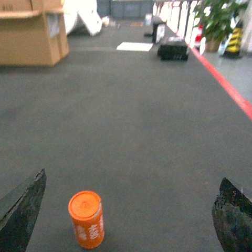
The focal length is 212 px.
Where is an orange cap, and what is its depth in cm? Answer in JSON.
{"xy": [86, 219], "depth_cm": 27.6}
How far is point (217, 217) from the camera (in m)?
0.096
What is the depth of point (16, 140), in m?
0.566
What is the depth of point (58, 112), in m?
0.689
